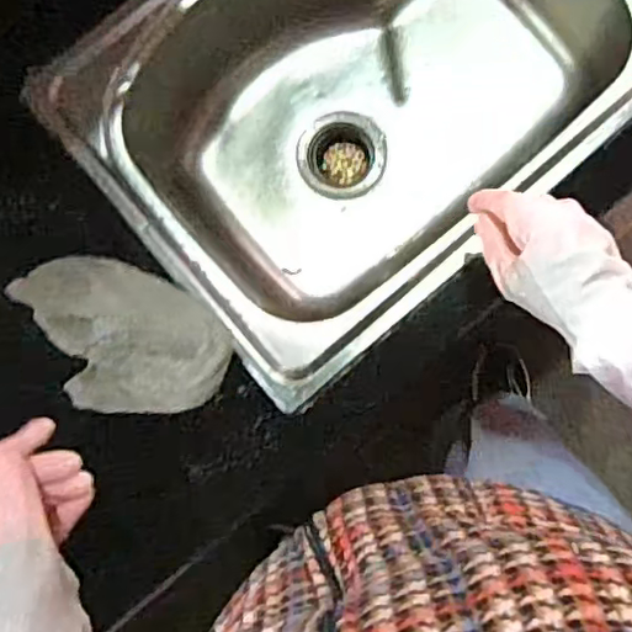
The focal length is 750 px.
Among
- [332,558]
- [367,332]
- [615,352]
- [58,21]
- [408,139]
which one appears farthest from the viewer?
[408,139]

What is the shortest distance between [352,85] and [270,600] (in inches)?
26.44

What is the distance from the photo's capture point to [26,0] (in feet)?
2.547

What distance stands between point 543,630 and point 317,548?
18.7cm

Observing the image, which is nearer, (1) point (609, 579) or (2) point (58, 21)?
(1) point (609, 579)

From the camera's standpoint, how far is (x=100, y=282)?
28.59 inches

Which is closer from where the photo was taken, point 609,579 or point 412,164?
point 609,579

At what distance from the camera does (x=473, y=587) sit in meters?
0.299

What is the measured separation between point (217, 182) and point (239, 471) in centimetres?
35.7

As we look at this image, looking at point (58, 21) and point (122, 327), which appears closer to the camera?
point (122, 327)

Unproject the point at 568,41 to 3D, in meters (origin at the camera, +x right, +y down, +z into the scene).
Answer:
(0.302, -0.330, 0.846)

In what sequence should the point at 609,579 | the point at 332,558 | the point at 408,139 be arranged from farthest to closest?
the point at 408,139
the point at 332,558
the point at 609,579

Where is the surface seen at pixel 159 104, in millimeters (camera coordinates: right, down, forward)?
(-168, -231, 818)

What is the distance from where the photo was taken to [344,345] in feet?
2.372

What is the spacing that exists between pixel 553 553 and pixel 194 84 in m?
0.694

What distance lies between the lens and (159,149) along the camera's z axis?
846 millimetres

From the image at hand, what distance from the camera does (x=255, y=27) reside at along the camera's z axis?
33.85 inches

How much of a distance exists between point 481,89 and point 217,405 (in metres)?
0.495

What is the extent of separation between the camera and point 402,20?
35.72 inches

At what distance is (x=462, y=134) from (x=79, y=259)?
468 mm

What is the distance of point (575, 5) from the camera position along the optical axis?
0.829 meters

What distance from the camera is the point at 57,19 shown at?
81.0 cm

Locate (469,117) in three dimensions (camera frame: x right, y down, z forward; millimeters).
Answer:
(191, -247, 896)
